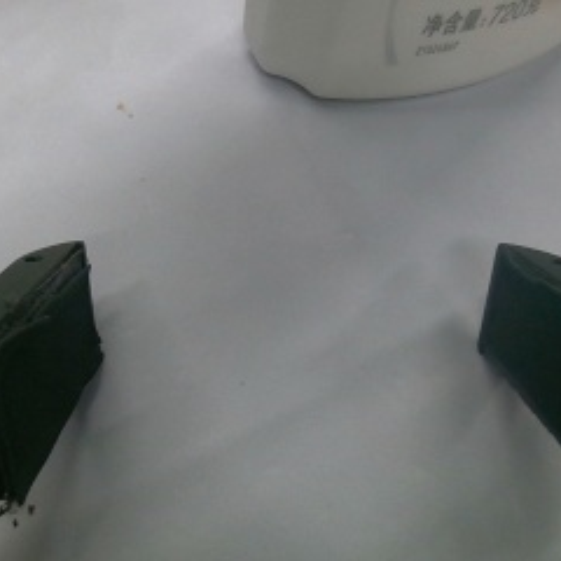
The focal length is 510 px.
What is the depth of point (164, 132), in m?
0.126
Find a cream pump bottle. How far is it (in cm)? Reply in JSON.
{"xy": [361, 50], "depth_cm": 11.4}
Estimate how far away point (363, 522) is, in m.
0.091
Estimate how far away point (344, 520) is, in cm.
9.1
